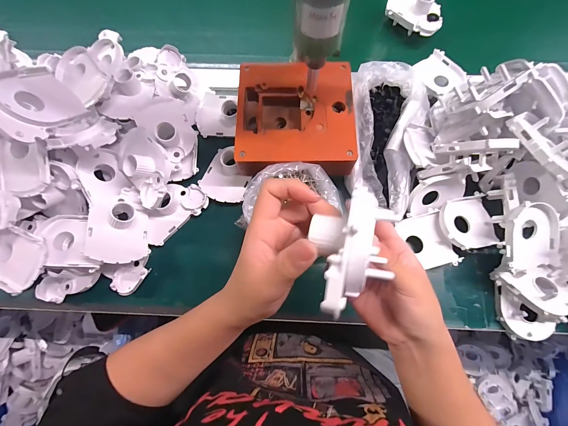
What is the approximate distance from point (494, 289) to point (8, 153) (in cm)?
61.8

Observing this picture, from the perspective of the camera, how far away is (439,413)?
24.2cm

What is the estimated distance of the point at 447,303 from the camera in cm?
34.3

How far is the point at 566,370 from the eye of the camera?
594 millimetres

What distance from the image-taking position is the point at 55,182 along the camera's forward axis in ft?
1.11

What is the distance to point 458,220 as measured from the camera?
0.35 meters

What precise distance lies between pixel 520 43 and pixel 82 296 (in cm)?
125.9

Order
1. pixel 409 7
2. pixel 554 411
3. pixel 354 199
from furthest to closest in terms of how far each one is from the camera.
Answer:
pixel 554 411, pixel 409 7, pixel 354 199

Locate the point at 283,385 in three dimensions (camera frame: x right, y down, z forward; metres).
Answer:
(0.000, 0.189, 0.299)

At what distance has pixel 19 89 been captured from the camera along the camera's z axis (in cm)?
28.6

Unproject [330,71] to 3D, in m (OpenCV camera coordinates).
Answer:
(0.064, -0.193, 0.367)

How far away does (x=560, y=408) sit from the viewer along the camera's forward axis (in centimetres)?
59.8

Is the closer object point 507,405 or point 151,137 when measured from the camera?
point 151,137

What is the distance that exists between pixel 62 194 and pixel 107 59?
0.660 ft

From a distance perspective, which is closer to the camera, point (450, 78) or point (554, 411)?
point (450, 78)

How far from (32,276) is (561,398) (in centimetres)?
100.6

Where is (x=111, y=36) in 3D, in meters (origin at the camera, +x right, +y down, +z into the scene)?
(-0.244, -0.251, 0.386)

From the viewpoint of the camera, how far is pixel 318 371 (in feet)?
1.06

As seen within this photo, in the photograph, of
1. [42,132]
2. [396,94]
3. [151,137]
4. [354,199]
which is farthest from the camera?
[396,94]

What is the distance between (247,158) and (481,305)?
1.139ft

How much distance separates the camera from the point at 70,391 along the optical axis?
264mm

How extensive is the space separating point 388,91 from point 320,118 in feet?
0.47

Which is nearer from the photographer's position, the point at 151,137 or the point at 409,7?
the point at 151,137
